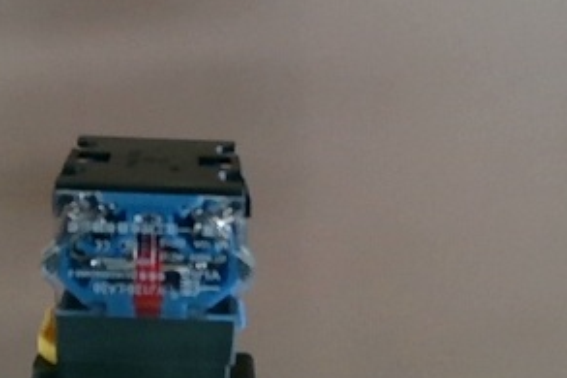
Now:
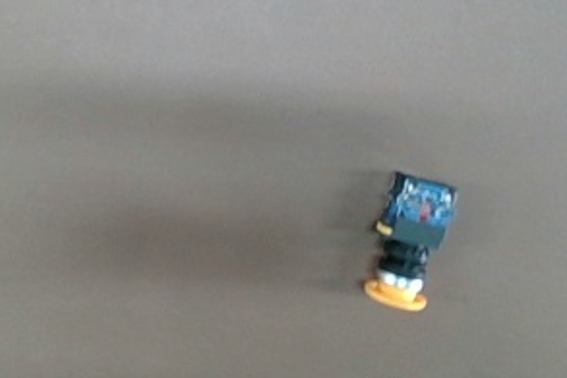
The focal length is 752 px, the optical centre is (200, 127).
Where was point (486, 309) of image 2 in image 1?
out of view
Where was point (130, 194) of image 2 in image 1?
[279, 189]
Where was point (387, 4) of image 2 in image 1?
out of view
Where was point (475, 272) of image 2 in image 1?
out of view
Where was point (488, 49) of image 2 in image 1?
out of view
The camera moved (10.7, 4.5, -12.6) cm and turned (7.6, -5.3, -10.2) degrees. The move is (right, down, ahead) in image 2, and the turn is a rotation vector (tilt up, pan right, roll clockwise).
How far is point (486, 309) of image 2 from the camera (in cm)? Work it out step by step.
Match in image 1: out of view, so can't triangulate
Depth by eye ≈ 49.0 cm
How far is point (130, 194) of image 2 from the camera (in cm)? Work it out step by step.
Match in image 1: (279, 189)
Lens distortion: small
Corrected for the turn = (279, 189) rotated by (-7.6, 5.3, 10.2) degrees = (331, 312)
Parallax in x = 331 − 130 = 201 px
Pixels from centre = 331 − 200 = 131 px
Depth = (focal length × move right − pixels from centre × move ahead) ÷ parallax = (752 × 10.7 − 131 × (-12.6)) ÷ 201 = (8046.4 − (-1650.6)) ÷ 201 = 9697 ÷ 201 = 48.2 cm
